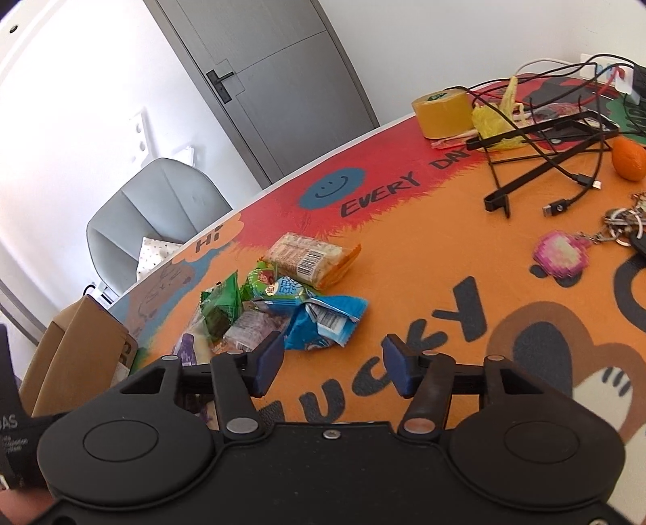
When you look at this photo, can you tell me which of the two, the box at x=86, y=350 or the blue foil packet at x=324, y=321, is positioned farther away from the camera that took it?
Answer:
Probably the box.
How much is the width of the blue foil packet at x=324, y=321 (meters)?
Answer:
About 0.047 m.
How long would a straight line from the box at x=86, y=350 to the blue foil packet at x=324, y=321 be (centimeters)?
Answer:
Roughly 27.4 cm in a straight line.
